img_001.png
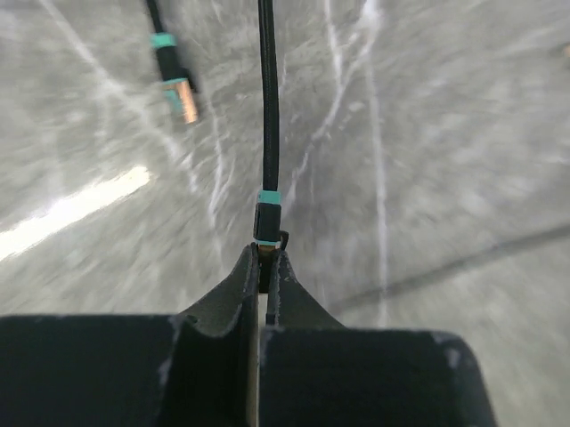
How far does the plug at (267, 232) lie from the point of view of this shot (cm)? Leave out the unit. 14.3
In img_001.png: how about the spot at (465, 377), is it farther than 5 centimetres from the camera No
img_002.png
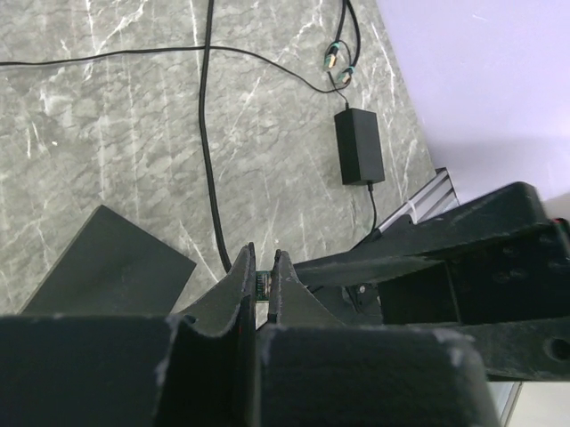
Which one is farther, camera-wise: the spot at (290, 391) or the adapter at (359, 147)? adapter at (359, 147)
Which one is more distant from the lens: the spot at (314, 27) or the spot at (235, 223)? spot at (314, 27)
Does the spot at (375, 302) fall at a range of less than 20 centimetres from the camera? No
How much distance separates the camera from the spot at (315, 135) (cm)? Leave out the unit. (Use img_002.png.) 48.7
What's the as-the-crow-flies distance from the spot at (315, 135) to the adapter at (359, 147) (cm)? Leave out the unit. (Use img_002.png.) 6.4
